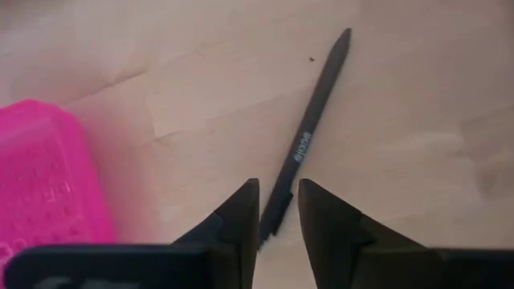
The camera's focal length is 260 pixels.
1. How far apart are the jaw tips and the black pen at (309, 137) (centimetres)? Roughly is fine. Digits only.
6
